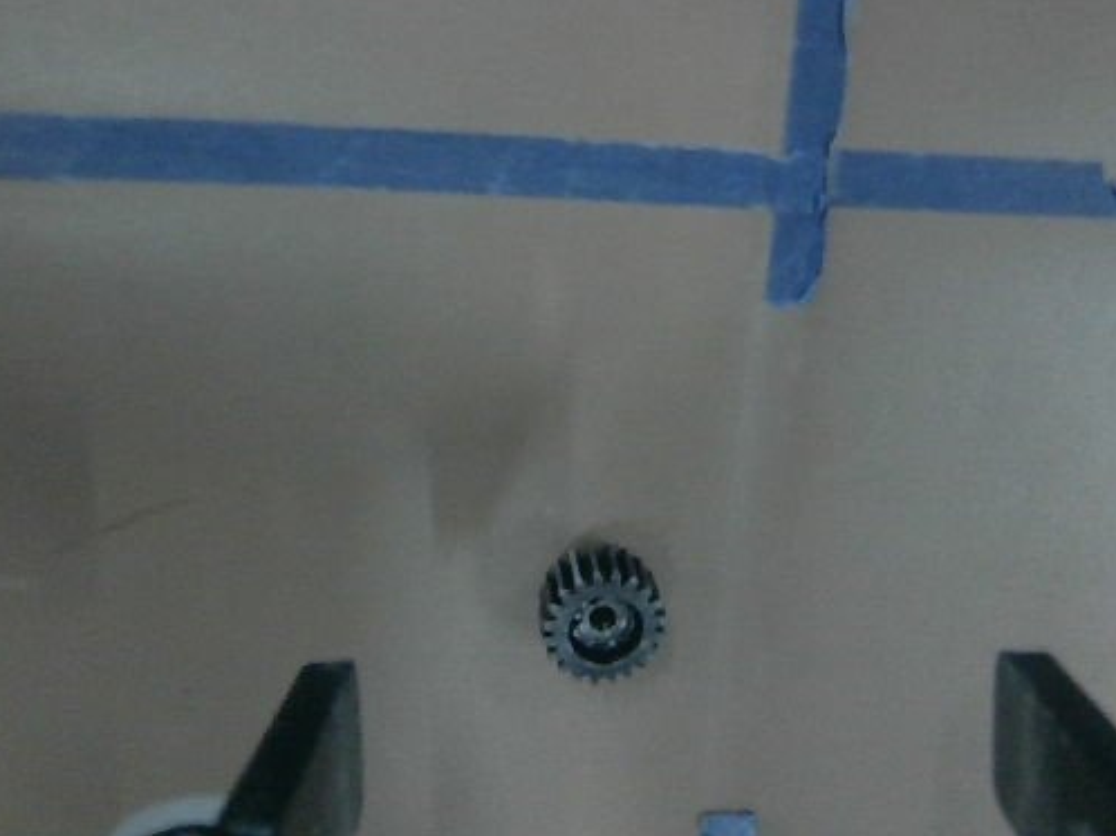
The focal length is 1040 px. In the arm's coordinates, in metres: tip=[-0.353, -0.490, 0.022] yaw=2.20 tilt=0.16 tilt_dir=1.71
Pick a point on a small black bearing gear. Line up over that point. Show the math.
Small black bearing gear: at (599, 604)
Going straight down, the gripper lands at: (641, 608)
Error right in the picture ≈ -0.007 m
Error up in the picture ≈ 0.002 m
Picture right, in the arm's axes = (cos(yaw), sin(yaw)) = (cos(2.20), sin(2.20)) = (-0.589, 0.808)
Picture up, in the arm's axes = (-sin(yaw), cos(yaw)) = (-0.808, -0.589)
Move = error right · picture right + error up · picture up = -0.007 · (-0.589, 0.808) + 0.002 · (-0.808, -0.589) = (0.003, -0.007) m
New position = tip + move = (-0.353, -0.490) + (0.003, -0.007) = (-0.350, -0.497) m
Distance to move = √(0.003² + (-0.007)²) = 0.008 m
Lined up before moving (within 0.02 m)? 0.008 < 0.02, so yes
